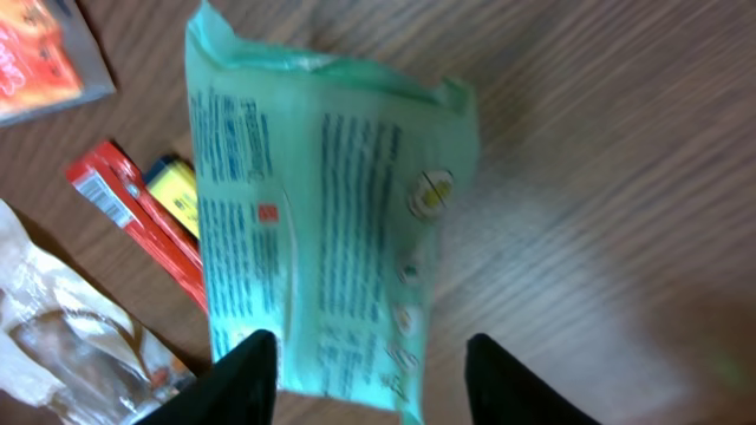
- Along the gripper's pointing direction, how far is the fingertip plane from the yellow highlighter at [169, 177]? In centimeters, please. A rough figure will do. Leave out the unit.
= 12
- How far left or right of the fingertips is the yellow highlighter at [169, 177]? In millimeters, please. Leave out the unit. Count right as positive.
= -111
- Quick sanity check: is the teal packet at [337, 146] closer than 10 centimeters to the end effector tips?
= Yes.
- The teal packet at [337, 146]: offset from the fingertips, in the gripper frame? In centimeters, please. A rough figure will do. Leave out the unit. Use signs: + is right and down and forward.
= [-1, -5, 1]
